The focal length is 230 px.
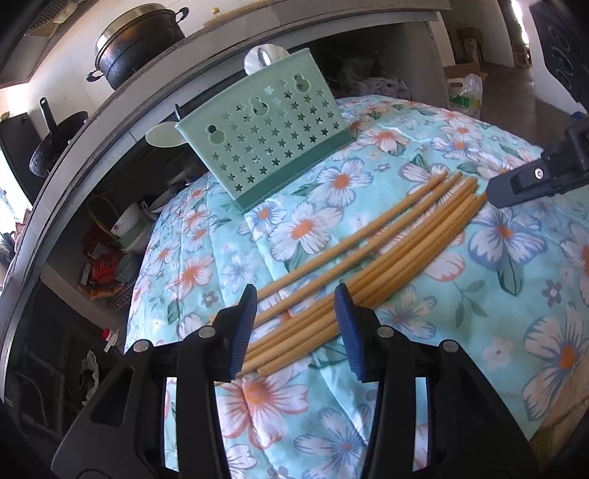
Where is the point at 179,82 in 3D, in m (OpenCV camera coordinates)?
(-0.212, -0.274, 0.300)

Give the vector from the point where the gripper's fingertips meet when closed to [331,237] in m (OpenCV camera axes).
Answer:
(0.028, -0.032, 0.046)

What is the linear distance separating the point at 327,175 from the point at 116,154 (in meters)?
0.455

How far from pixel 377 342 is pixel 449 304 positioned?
0.198ft

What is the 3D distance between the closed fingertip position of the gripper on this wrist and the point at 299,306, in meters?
0.021

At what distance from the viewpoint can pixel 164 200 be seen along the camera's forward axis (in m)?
0.685

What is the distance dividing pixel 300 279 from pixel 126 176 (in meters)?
1.028

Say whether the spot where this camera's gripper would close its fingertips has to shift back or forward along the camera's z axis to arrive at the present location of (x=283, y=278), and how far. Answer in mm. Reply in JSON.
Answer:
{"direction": "forward", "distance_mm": 35}

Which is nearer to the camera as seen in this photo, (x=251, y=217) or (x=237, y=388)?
(x=237, y=388)

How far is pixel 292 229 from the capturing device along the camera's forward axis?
0.203 m

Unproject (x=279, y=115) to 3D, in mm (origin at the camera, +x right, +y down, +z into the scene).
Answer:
(-20, -138, 238)

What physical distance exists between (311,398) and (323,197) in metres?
0.166

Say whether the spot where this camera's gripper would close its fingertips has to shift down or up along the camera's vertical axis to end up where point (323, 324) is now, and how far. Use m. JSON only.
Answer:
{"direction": "down", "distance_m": 0.019}

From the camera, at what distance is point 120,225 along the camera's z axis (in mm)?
597

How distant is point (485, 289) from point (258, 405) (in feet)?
0.475

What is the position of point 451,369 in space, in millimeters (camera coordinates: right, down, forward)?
(52, 45, 52)

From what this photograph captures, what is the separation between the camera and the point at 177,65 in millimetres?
278

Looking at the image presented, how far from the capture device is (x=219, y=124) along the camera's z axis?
0.221 metres

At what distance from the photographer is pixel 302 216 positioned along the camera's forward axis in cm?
20.6

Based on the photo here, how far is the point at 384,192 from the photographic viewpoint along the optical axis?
18.1 centimetres

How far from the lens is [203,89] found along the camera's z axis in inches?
14.14

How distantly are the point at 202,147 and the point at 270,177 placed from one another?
91 mm

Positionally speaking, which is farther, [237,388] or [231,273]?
[231,273]

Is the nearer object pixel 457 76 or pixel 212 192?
pixel 212 192

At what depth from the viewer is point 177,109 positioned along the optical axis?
230 millimetres

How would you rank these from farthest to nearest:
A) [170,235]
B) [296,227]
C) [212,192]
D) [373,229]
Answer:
[212,192] → [170,235] → [296,227] → [373,229]

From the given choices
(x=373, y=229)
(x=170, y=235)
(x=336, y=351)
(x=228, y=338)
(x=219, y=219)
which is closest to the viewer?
(x=228, y=338)
